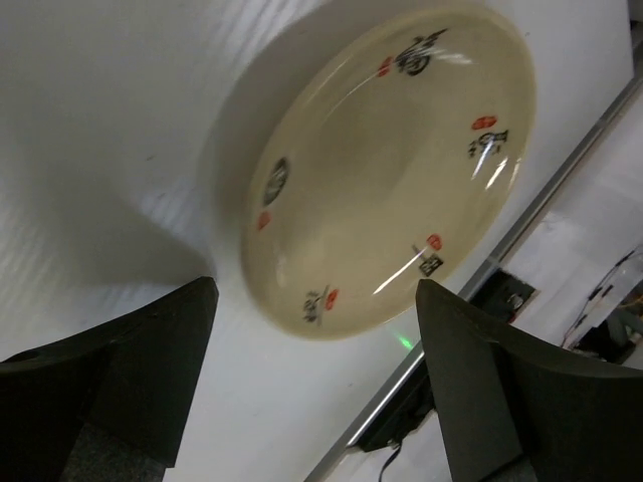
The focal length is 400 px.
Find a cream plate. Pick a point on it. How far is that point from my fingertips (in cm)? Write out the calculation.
Where the fingertips would meet: pixel (314, 288), depth ≈ 14.9 cm
Cream plate: pixel (387, 170), depth ≈ 16.9 cm
Forward = object depth − fingertip depth = 16.9 − 14.9 = 2.0 cm
Right of the fingertips ≈ 3.0 cm
Down from the fingertips ≈ -4.8 cm
Straight-line distance = √(forward² + right² + down²) = √(2.0² + 3.0² + (-4.8)²) = 6.0 cm
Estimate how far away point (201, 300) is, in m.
0.13
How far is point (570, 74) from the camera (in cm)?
21.4
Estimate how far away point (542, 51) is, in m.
0.19
